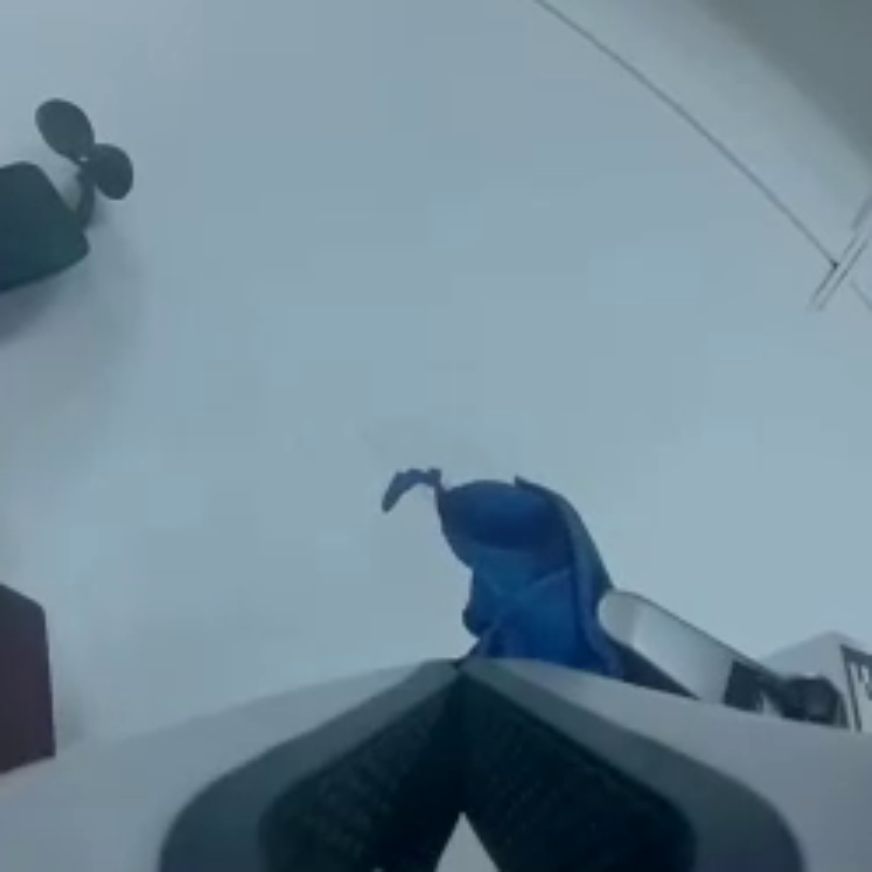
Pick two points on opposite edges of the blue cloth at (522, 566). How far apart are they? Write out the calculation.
Actual span ≈ 5.2 cm
Edge pixels: (467, 602), (582, 529)
Apparent span = √((582 − 467)² + (602 − 529)²) = 136 px
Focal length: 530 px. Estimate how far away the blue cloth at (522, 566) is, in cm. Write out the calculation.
Depth = focal length × actual span ÷ apparent span = 530 × 5.2 ÷ 136 = 20.3 cm
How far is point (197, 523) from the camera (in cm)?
95.8
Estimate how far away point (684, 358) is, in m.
1.048
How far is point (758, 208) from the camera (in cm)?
111.6
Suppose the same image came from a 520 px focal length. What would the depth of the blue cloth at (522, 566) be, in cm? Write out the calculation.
Depth = focal length × actual span ÷ apparent span = 520 × 5.2 ÷ 136 = 19.9 cm
